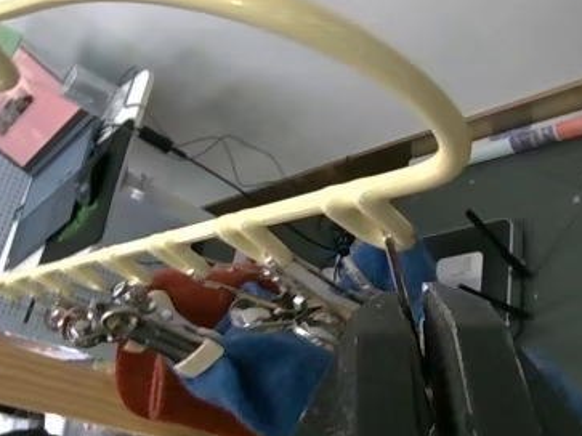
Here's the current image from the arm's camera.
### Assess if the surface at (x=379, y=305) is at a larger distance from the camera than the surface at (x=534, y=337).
No.

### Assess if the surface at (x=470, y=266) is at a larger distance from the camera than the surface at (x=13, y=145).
No.

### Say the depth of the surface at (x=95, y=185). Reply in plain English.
The surface at (x=95, y=185) sits about 117.5 centimeters away.

